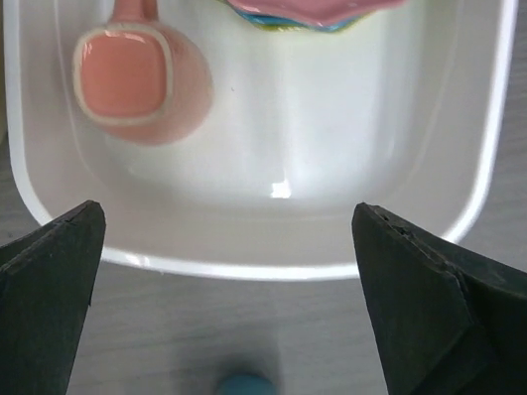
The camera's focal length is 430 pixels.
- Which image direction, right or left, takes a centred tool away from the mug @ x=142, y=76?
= right
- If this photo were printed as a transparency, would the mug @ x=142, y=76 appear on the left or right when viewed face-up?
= left
